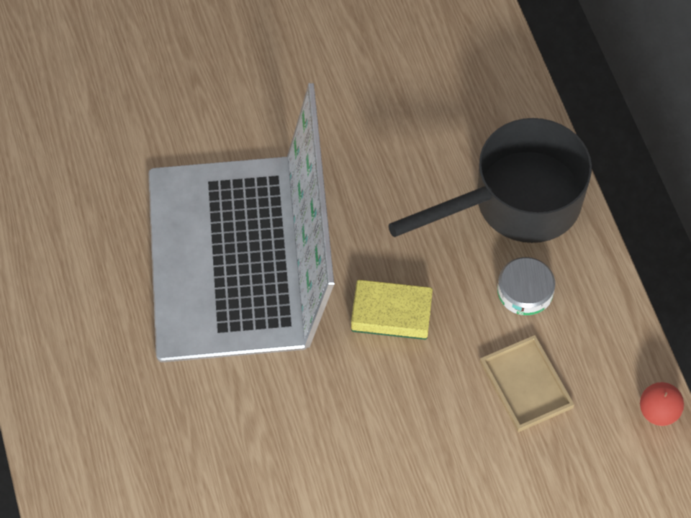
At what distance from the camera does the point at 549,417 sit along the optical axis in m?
2.348

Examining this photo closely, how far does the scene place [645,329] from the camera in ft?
7.926

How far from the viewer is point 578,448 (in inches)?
91.70

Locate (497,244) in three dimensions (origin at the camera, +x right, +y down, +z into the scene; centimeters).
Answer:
(23.3, -2.2, 248.6)

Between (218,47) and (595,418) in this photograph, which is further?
(218,47)

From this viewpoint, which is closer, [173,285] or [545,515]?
[545,515]

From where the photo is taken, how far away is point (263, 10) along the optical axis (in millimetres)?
2698

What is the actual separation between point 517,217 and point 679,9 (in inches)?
29.82

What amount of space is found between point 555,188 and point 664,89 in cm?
72.8

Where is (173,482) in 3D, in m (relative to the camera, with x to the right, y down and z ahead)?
(-0.246, 0.320, 2.312)

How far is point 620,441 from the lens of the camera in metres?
2.334

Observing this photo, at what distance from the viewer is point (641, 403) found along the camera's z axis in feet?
7.618

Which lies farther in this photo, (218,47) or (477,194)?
(218,47)

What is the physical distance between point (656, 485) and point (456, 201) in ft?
1.652

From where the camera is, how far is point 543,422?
2.348m

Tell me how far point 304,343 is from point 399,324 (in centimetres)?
14.2

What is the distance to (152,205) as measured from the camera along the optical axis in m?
2.511
